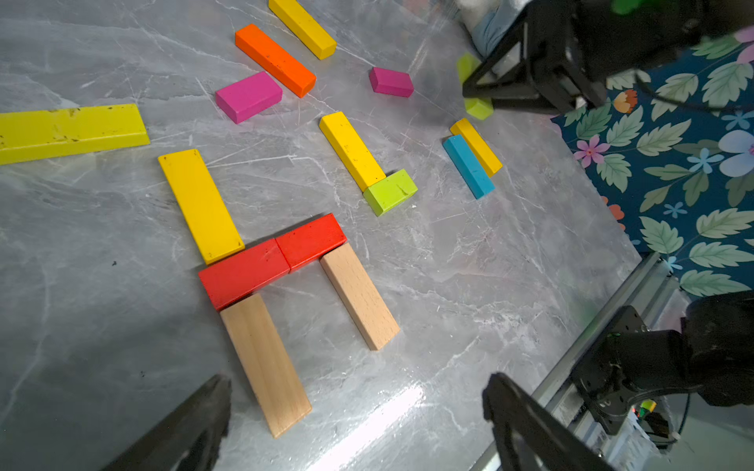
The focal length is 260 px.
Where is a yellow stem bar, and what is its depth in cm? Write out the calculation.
Location: (200, 204)
Endpoints: (177, 152), (226, 256)
Size in pixels = sqrt((226 - 177)^2 + (256 - 152)^2) = 115 px
Actual size: about 9.1 cm
Distance from the camera = focal length * actual size / size in pixels = 260 * 9.1 / 115 = 20.6 cm
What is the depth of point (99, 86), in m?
0.223
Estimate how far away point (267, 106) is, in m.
0.280
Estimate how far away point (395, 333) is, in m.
0.238
